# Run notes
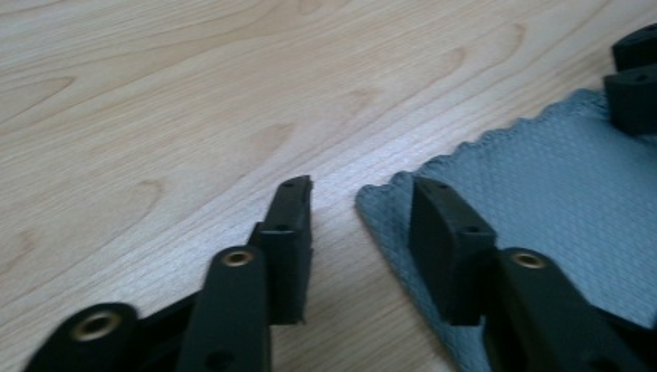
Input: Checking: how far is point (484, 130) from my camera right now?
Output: It's roughly 128 millimetres from the lens.
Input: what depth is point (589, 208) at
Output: That's 111 millimetres.
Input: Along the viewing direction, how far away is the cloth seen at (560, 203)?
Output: Estimated at 109 millimetres.
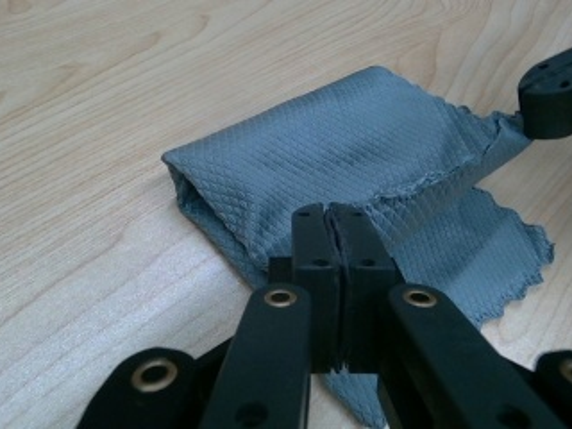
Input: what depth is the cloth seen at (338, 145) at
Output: Close to 141 millimetres.
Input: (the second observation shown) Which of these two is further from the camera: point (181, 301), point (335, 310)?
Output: point (181, 301)
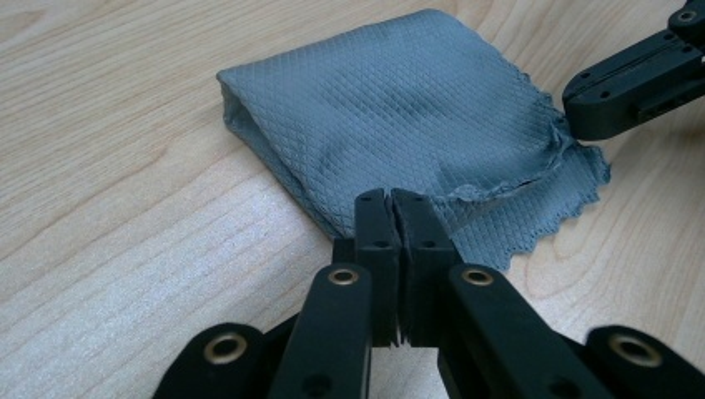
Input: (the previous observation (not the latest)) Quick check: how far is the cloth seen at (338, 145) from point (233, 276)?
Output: Estimated: 61 millimetres.
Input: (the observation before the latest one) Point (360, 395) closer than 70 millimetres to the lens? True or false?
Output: false
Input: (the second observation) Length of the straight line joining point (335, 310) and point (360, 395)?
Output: I get 45 millimetres.
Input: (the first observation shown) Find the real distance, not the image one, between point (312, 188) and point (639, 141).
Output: 123 millimetres or so.
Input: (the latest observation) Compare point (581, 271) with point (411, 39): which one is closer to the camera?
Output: Pretty sure it's point (581, 271).
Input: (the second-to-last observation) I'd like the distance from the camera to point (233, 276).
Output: Around 141 millimetres.
